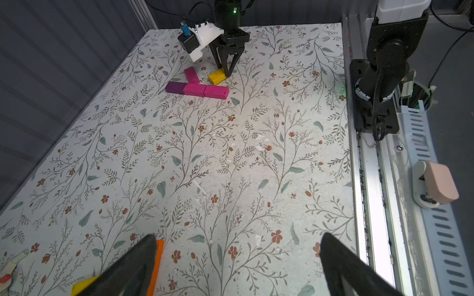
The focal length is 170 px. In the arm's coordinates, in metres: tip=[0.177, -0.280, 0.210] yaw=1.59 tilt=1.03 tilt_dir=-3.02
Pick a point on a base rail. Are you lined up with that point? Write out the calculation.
Base rail: pixel (371, 179)
Spot straight below the gripper: (258, 250)
Error right in the image ≈ 0.201 m
Error up in the image ≈ 0.097 m
Image right, in the arm's axes = (cos(yaw), sin(yaw)) = (cos(1.59), sin(1.59)) = (-0.019, 1.000)
Image up, in the arm's axes = (-sin(yaw), cos(yaw)) = (-1.000, -0.019)
Move = error right × image right + error up × image up = 0.201 × (-0.019, 1.000) + 0.097 × (-1.000, -0.019) = (-0.101, 0.199) m
New position = tip + move = (0.177, -0.280) + (-0.101, 0.199) = (0.076, -0.081) m
Length of the move = √((-0.101)² + 0.199²) = 0.223 m
Lined up (within 0.02 m)? 0.223 ≥ 0.02, so no
